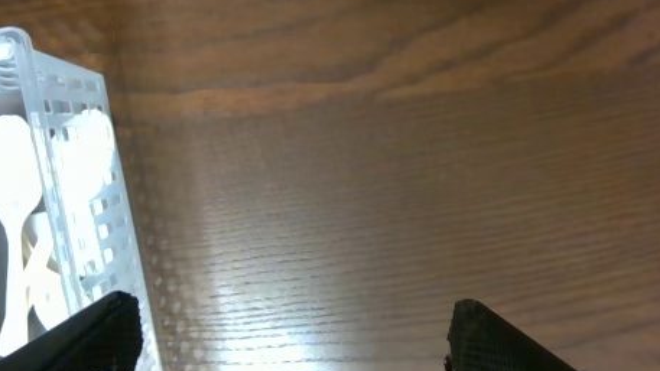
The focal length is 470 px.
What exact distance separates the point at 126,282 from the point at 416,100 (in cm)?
19.9

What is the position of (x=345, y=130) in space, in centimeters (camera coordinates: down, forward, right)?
(-3.3, 27.9, 0.9)

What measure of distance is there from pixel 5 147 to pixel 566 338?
1.163 ft

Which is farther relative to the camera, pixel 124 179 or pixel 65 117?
pixel 124 179

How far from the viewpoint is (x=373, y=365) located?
30.0cm

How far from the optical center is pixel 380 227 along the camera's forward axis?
0.288 metres

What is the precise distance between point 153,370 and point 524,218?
24.6 centimetres

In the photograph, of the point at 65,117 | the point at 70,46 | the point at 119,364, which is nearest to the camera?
the point at 119,364

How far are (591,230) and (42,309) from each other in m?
0.334

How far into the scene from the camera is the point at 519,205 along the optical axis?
0.286 meters

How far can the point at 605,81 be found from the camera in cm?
27.6

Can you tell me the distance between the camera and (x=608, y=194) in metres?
0.285

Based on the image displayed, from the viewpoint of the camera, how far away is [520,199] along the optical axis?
0.286 meters

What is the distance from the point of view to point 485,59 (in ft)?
0.899

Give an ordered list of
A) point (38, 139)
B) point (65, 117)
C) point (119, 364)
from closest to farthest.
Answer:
point (119, 364)
point (38, 139)
point (65, 117)

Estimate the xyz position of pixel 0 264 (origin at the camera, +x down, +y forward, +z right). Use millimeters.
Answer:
(51, 281, -208)

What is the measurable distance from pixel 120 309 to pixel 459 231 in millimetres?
232

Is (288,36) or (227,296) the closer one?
(288,36)

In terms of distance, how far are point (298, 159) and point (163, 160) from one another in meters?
0.083

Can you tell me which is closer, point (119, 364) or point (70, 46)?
point (119, 364)

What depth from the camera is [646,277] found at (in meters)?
0.292

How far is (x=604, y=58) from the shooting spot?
0.274 m

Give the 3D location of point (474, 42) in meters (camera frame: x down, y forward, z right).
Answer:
(-0.082, 0.273, 0.083)
